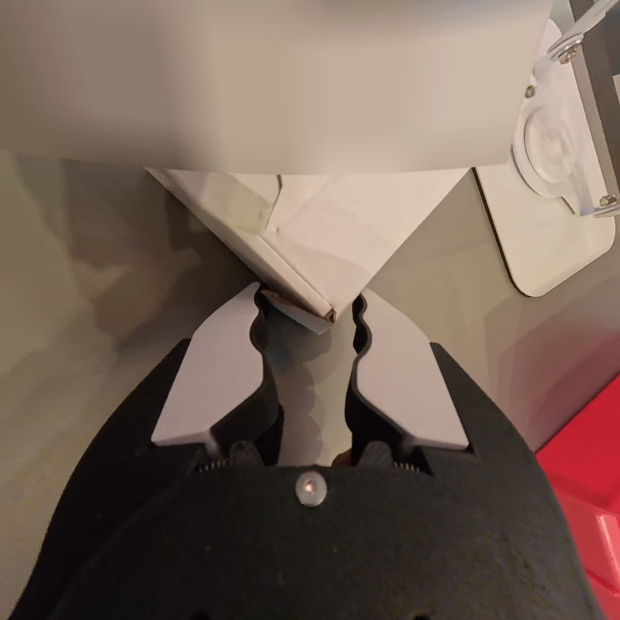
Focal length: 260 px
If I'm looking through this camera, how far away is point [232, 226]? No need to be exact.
The z-distance from the camera to point [232, 226] is 9 cm.
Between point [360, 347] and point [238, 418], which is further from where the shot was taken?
Between point [238, 418] and point [360, 347], the object deeper in the scene is point [360, 347].
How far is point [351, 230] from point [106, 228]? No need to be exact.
The straight-line distance between point [351, 230] and point [106, 228] is 11 cm.
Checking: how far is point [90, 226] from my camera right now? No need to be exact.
The camera depth at point [90, 226] is 12 cm.
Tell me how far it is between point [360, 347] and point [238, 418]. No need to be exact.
A string stretched from point [360, 347] to point [238, 418] would measure 6 cm.
